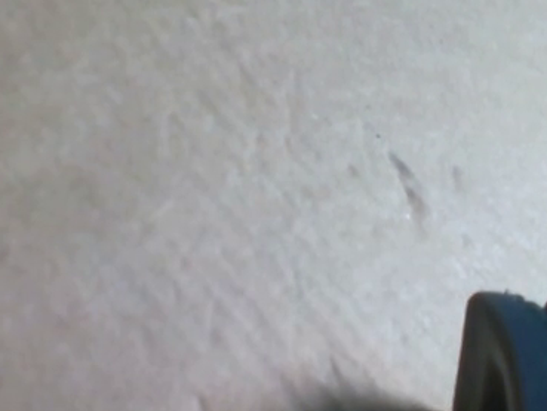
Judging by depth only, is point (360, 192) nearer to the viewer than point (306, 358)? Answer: No.
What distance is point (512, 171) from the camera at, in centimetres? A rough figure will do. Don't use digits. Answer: Sixteen centimetres.
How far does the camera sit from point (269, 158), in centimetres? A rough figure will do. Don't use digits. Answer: Twelve centimetres.
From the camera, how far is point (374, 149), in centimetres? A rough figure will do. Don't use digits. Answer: Fourteen centimetres.
